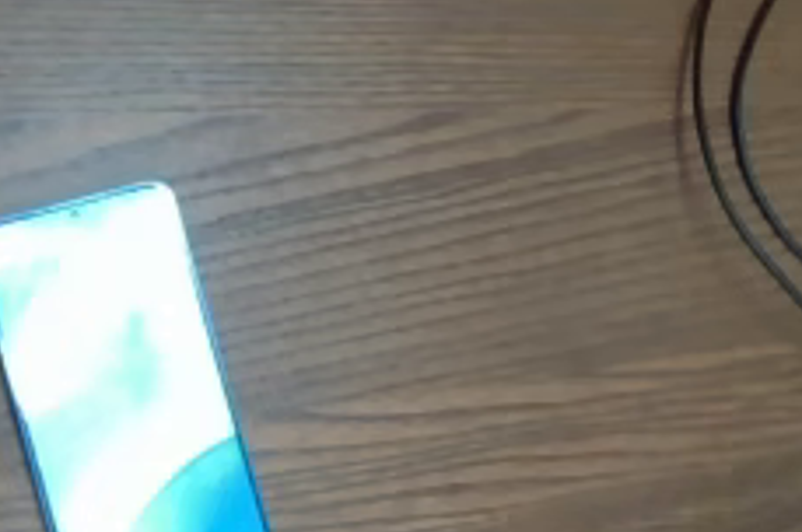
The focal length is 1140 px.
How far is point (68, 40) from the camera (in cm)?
43.9
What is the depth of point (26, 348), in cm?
40.5
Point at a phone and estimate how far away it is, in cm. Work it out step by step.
Location: (96, 302)
Endpoints: (27, 444), (226, 388)
Span in pixels = √((226 − 27)² + (444 − 388)²) = 207 px
True span ≈ 7.3 cm
Distance = focal length × true span / span in pixels = 1140 × 7.3 / 207 = 40.2 cm
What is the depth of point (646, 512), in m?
0.512
